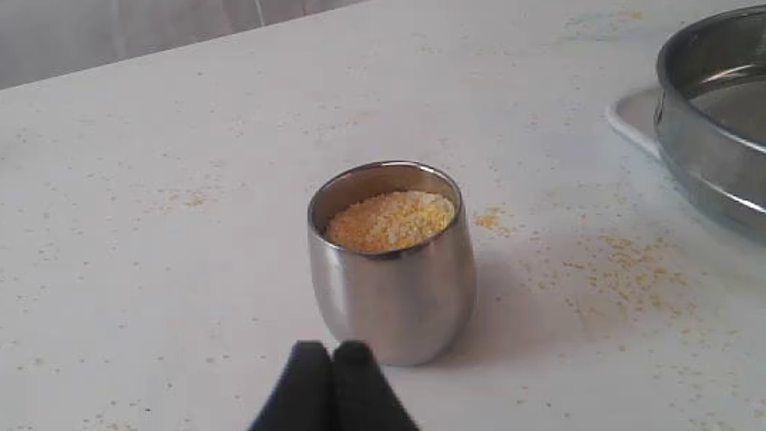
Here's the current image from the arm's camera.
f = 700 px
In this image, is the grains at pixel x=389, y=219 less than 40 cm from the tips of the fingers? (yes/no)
Yes.
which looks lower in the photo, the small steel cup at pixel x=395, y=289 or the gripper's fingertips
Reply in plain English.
In the photo, the gripper's fingertips appear lower than the small steel cup at pixel x=395, y=289.
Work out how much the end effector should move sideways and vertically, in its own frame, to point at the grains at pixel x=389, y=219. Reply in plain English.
Aligning the claw with the grains at pixel x=389, y=219 in the end effector's frame takes 2.8 cm right and 4.0 cm down.
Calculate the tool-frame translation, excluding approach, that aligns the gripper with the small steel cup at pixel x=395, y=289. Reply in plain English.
The alignment correction needed for the small steel cup at pixel x=395, y=289 in gripper coordinates is 2.7 cm right and 5.6 cm down.
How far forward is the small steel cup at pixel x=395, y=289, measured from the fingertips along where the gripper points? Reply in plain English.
Moving straight along its axis, the tool tip reaches the level of the small steel cup at pixel x=395, y=289 after 14.6 cm.
